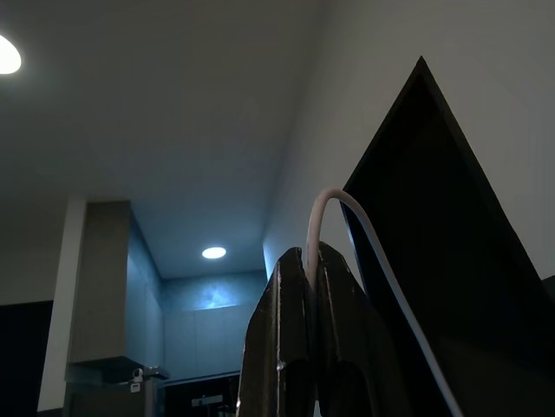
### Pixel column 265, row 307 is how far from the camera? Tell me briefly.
3.1 inches from the camera.

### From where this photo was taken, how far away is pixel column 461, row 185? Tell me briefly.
Depth: 35.0 inches.

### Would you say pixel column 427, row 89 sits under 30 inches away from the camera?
No.

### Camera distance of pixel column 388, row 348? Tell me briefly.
Close to 2.8 inches.

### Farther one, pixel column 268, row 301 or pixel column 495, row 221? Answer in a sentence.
The more distant is pixel column 495, row 221.

